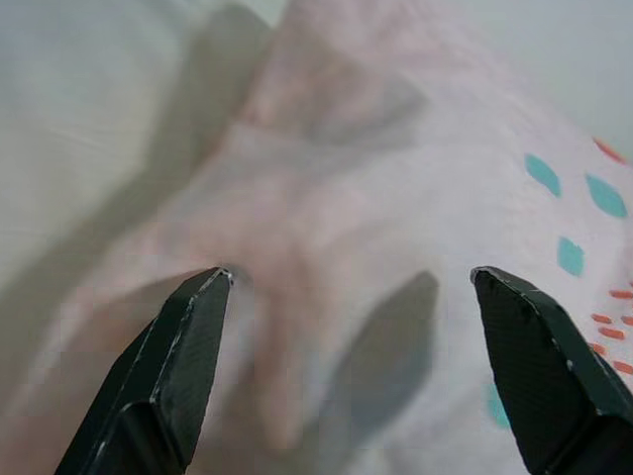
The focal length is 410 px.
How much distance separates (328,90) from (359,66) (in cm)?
1.9

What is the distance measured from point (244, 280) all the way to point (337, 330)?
2.9 centimetres

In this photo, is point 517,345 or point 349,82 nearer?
point 517,345

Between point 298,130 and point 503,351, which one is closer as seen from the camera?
point 503,351

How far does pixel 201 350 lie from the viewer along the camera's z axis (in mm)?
89

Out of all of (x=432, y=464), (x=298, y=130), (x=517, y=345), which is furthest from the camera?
(x=298, y=130)

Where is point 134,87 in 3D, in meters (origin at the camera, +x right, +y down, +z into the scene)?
(-0.118, -0.098, 0.268)

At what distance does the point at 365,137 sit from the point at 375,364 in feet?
0.244

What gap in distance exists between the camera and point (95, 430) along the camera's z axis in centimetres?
6.5

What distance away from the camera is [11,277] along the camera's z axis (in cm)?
18.4

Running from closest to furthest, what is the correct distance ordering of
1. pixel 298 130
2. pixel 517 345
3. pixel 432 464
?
pixel 517 345, pixel 432 464, pixel 298 130

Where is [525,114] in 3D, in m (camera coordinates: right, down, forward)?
(0.098, -0.057, 0.190)

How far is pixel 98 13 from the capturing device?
28.8 cm

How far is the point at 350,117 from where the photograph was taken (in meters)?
0.150

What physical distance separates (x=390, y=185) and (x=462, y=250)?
3.1cm

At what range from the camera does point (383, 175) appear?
13.1cm

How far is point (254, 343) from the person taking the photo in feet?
0.373

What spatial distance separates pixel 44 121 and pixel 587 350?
267mm

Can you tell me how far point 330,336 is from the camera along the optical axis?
0.112 m

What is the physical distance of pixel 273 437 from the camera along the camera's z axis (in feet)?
0.362

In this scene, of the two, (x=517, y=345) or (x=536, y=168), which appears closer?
(x=517, y=345)

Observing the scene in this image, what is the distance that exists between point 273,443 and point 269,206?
0.066m

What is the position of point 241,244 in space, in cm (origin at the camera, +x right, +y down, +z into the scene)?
(-2.2, 0.2, 11.9)
